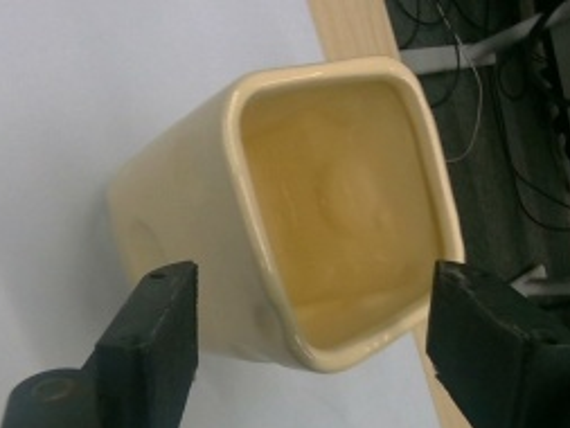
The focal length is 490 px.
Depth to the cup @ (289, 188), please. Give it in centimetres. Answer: 21.2cm
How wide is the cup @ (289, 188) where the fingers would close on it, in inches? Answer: 3.0in
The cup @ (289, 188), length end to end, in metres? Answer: 0.119m
